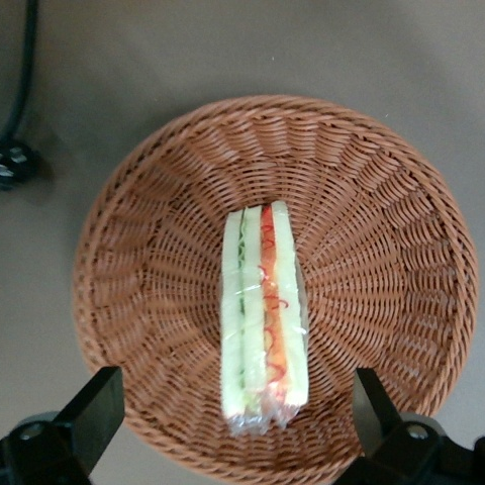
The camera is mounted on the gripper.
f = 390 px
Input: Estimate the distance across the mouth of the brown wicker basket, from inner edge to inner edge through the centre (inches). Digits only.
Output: 10.7
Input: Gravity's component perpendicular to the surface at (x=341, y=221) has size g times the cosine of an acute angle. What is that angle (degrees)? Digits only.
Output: 7
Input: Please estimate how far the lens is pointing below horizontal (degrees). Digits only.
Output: 82
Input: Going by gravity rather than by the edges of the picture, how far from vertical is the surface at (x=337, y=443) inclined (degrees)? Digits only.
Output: 24
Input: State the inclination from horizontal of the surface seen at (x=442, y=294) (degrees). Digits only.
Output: 61
